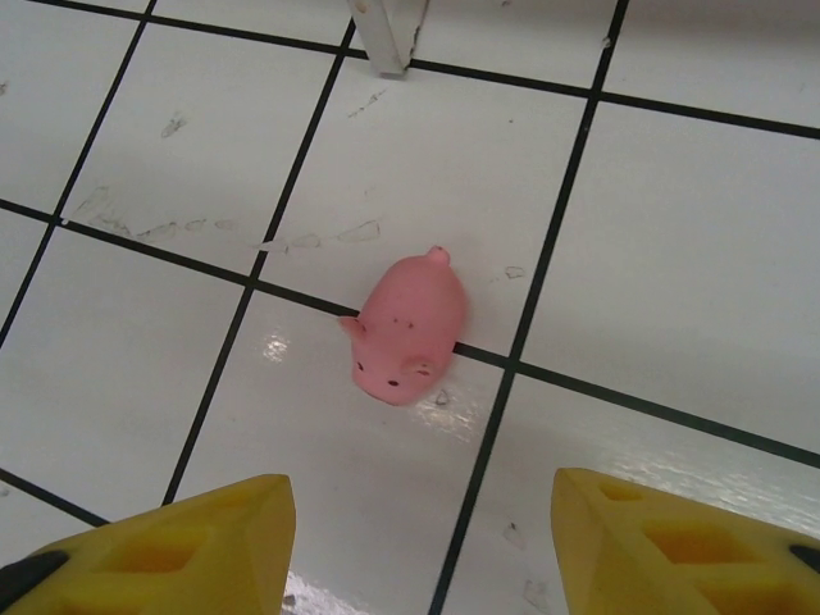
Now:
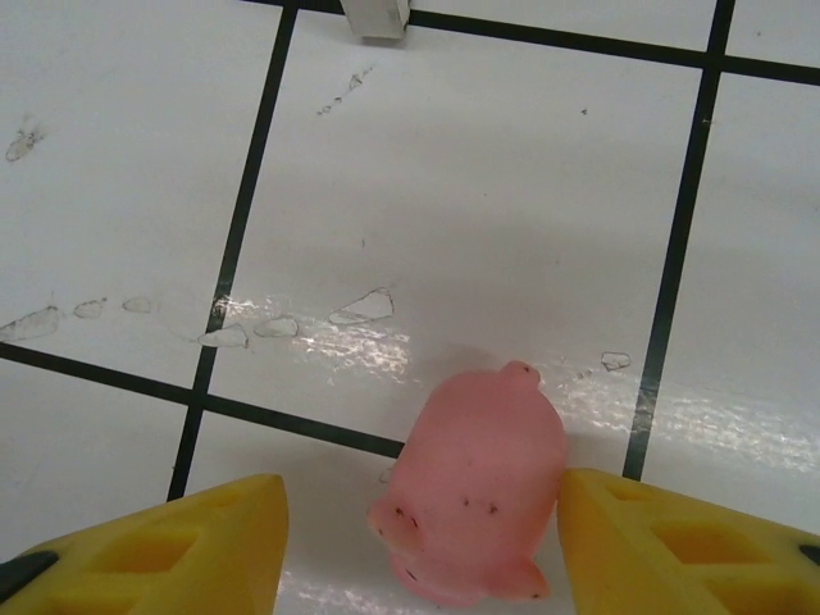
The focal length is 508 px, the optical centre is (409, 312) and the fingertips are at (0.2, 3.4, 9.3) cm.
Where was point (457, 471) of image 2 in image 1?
[392, 302]
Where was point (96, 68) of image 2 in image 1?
[221, 86]
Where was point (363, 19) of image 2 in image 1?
[380, 62]
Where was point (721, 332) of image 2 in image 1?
[585, 258]
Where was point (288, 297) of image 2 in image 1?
[315, 223]
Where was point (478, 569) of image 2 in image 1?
[397, 356]
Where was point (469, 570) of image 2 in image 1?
[391, 356]
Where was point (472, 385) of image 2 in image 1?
[410, 260]
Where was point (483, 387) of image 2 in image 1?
[416, 261]
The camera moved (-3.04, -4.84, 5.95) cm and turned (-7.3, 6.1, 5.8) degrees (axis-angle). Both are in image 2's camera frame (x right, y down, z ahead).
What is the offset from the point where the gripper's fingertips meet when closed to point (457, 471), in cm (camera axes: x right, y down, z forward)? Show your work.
Same point in image 1: (392, 302)
Lens distortion: small
Corrected for the turn = (392, 302) rotated by (7.3, -6.1, -5.8) degrees = (333, 241)
Parallax in y = 241 - 471 = -230 px
Pixels from centre = 241 - 312 = -71 px
Depth = (focal length * move down - pixels from centre * move ahead) / parallax = (508 * (-4.84) - (-71) * 5.95) / (-230) = (-2458.72 - (-422.45)) / (-230) = -2036.27 / (-230) = 8.9 cm
Right of the camera = (x - centre x) * depth / focal length = (457 - 409) * 8.9 / 508 = 0.8 cm
Down from the camera = (y - centre y) * depth / focal length = (471 - 312) * 8.9 / 508 = 2.8 cm
Offset = (right, down, depth) - fingertips = (0.8, 2.8, 8.9) - (0.2, 3.4, 9.3) = (0.6, -0.6, -0.4) cm
If I closed now, would that point be between the fingertips? yes
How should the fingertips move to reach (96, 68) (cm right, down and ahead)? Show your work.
Same point in image 1: (221, 86)
Lens distortion: small
Corrected for the turn = (221, 86) rotated by (7.3, -6.1, -5.8) degrees = (112, 15)
Parallax in y = 15 - 68 = -53 px
Pixels from centre = 15 - 312 = -297 px
Depth = (focal length * move down - pixels from centre * move ahead) / parallax = (508 * (-4.84) - (-297) * 5.95) / (-53) = (-2458.72 - (-1767.15)) / (-53) = -691.57 / (-53) = 13.0 cm
Right of the camera = (x - centre x) * depth / focal length = (96 - 409) * 13.0 / 508 = -8.0 cm
Down from the camera = (y - centre y) * depth / focal length = (68 - 312) * 13.0 / 508 = -6.2 cm
Offset = (right, down, depth) - fingertips = (-8.0, -6.2, 13.0) - (0.2, 3.4, 9.3) = (-8.2, -9.6, 3.7) cm
If I closed now, would that point be between the fingertips? no
